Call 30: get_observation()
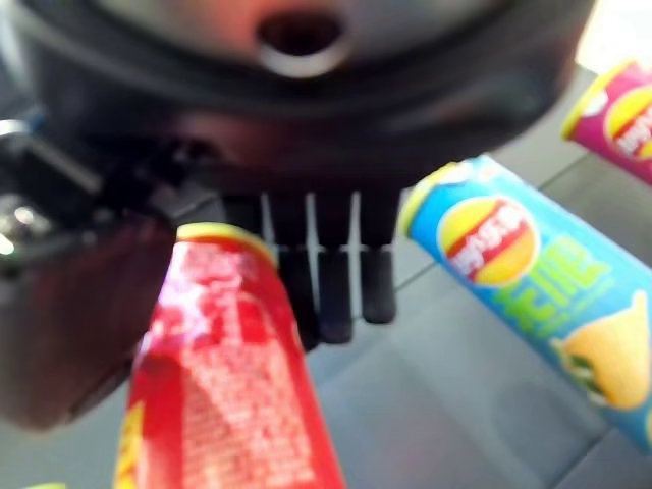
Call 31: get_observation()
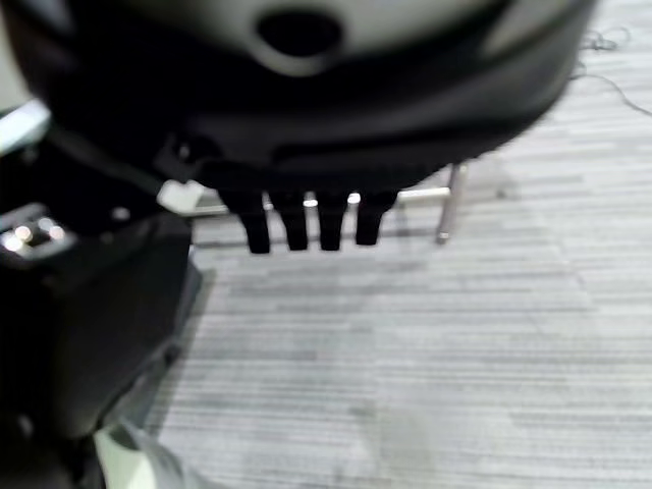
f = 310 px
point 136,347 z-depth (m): 0.084
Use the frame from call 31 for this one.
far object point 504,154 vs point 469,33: point 504,154
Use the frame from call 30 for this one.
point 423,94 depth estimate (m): 0.049
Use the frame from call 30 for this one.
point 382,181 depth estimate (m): 0.072
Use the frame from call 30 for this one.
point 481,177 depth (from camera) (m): 0.168
